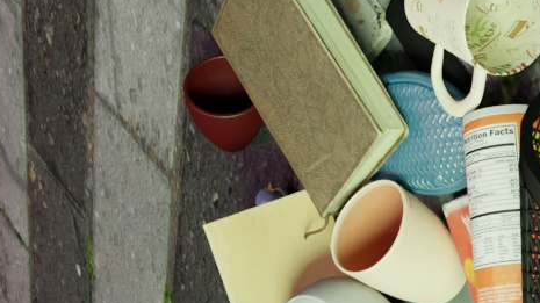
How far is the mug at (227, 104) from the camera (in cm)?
114.1
